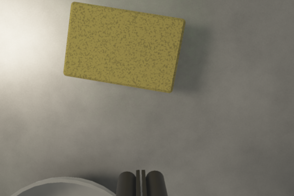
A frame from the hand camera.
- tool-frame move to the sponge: Left by 1 cm, up by 7 cm, forward by 8 cm
